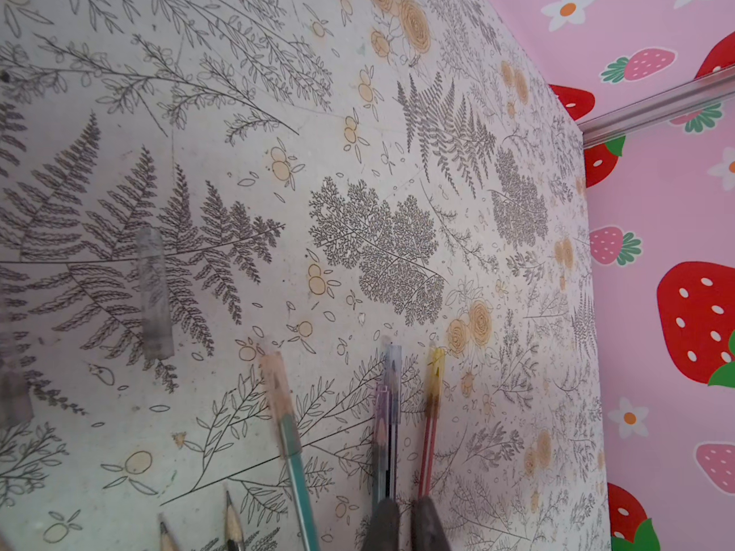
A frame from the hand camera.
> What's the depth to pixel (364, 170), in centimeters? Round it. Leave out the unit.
25
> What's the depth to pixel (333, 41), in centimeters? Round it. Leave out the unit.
25
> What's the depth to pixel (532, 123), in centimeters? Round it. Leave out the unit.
47
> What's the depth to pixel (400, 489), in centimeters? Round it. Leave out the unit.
23
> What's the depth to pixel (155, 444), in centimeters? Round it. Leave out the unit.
15
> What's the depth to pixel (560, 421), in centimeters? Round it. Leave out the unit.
43
